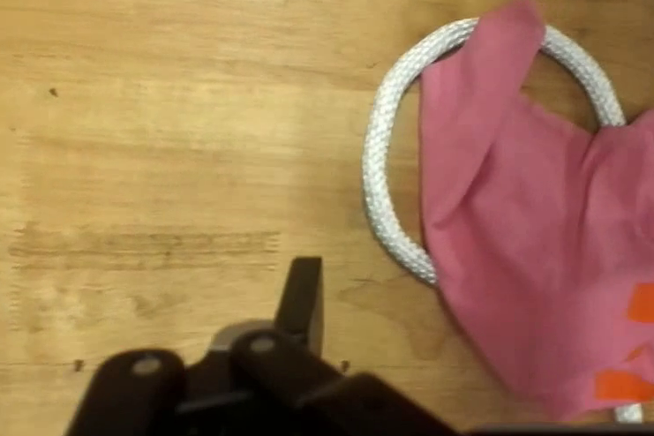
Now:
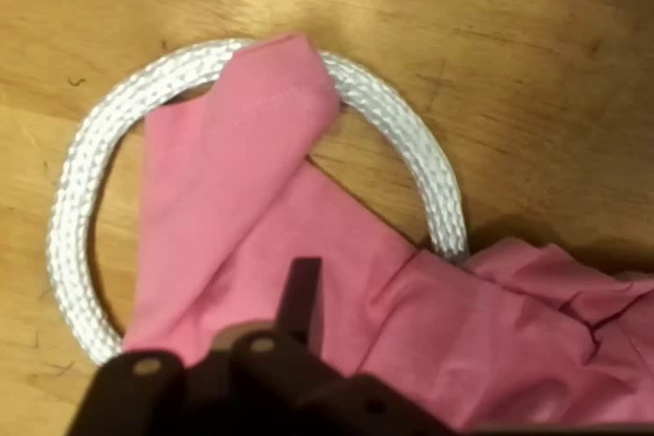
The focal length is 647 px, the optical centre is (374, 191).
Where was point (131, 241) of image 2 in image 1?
[411, 167]
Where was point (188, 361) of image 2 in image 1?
[463, 239]
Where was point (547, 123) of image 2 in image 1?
[647, 43]
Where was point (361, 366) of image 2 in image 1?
[579, 216]
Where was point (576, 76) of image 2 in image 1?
out of view
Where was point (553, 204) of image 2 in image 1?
out of view
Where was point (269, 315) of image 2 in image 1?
[510, 196]
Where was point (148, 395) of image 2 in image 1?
on the gripper
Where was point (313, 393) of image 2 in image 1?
on the gripper
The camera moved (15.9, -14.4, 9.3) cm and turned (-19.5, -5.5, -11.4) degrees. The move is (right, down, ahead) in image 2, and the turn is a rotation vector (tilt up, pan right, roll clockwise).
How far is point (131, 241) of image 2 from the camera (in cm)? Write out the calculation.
Match in image 1: (411, 167)
Lens distortion: small
With the camera's turn undone = (411, 167) rotated by (19.5, 5.5, 11.4) degrees = (507, -50)
Disparity in x = 507 - 131 = 376 px
Pixels from centre = 507 - 374 = 133 px
Depth = (focal length * move right - pixels from centre * move ahead) / disparity = (647 * 15.9 - 133 * 9.3) / 376 = (10287.3 - 1236.9) / 376 = 9050.4 / 376 = 24.1 cm
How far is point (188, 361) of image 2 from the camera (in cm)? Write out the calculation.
Match in image 1: (463, 239)
Lens distortion: small
With the camera's turn undone = (463, 239) rotated by (19.5, 5.5, 11.4) degrees = (542, 39)
Disparity in x = 542 - 188 = 354 px
Pixels from centre = 542 - 374 = 168 px
Depth = (focal length * move right - pixels from centre * move ahead) / disparity = (647 * 15.9 - 168 * 9.3) / 354 = (10287.3 - 1562.4) / 354 = 8724.9 / 354 = 24.6 cm
